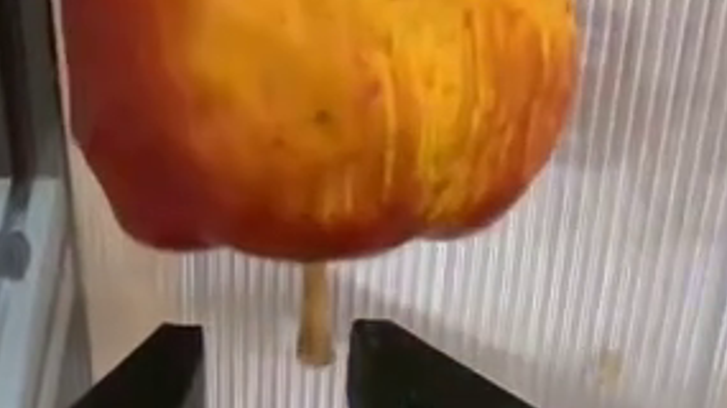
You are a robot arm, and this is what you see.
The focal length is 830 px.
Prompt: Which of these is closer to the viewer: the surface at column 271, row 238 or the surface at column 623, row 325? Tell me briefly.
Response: It looks like the surface at column 271, row 238 is nearer.

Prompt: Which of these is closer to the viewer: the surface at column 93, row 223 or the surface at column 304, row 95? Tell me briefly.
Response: It looks like the surface at column 304, row 95 is nearer.

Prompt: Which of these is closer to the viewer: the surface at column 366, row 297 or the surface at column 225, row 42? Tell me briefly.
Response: It looks like the surface at column 225, row 42 is nearer.

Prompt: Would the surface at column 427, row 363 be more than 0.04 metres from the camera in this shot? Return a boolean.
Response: True

